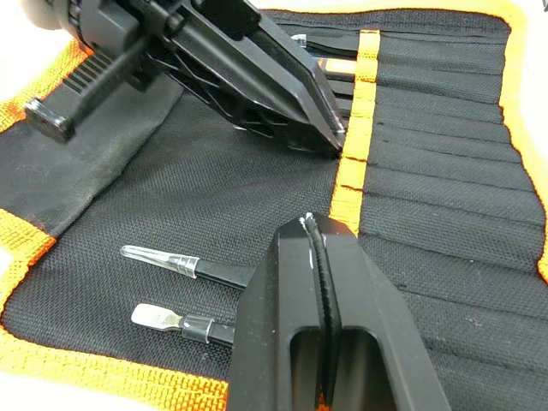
farther from viewpoint the spot at 176,304 vs the spot at 468,125 - the spot at 468,125
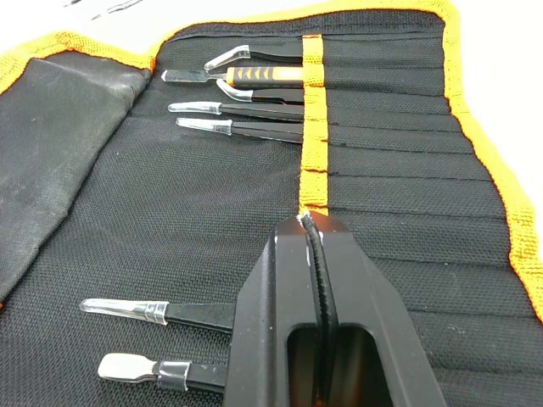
farther from viewpoint the spot at 101,255 vs the spot at 325,371 - the spot at 101,255
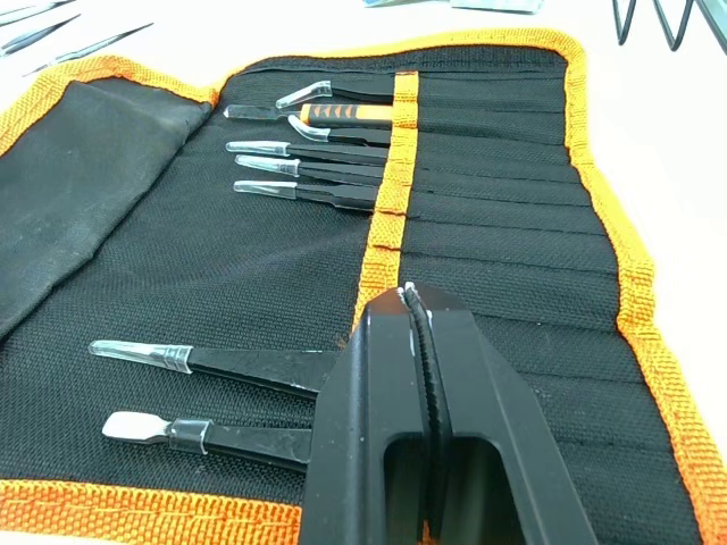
farther from viewpoint the spot at 220,390 vs the spot at 471,260 - the spot at 471,260
